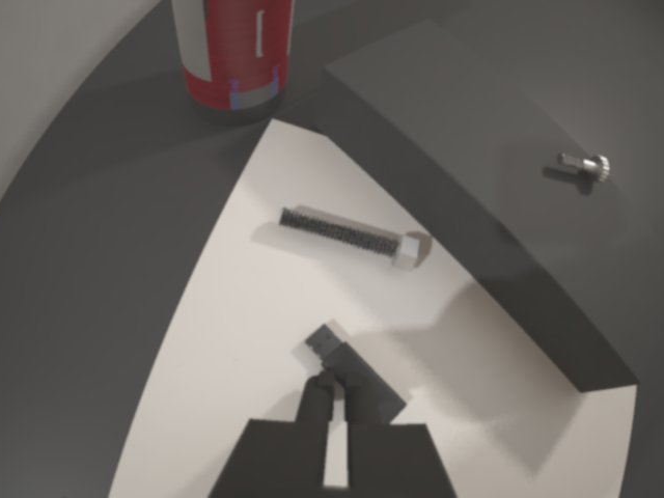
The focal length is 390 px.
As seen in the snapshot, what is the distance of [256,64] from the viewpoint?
0.170 meters

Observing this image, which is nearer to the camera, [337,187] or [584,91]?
[337,187]

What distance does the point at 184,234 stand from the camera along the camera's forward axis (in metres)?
0.180

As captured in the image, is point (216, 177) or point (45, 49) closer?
point (216, 177)

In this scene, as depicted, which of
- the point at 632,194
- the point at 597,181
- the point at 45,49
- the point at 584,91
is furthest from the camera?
the point at 45,49

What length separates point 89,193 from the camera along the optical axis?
18.0 centimetres

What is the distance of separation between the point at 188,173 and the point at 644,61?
1.825 ft

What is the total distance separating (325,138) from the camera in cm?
21.2

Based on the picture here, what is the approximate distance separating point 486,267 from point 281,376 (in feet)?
0.356

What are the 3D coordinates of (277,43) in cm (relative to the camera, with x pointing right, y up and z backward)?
(-2.6, 9.8, -16.7)

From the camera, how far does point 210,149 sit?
200 millimetres

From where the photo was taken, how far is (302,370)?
0.537 ft

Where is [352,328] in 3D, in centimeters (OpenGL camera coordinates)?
(0.9, -3.6, -17.4)

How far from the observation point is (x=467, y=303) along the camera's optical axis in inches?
7.35

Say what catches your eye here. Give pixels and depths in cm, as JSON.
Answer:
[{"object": "bolt", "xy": [376, 244], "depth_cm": 18.0}, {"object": "USB stick", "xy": [352, 361], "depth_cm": 16.1}]

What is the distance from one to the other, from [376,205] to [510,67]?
0.625 ft

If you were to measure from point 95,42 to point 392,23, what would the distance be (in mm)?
533

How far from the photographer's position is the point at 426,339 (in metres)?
0.177
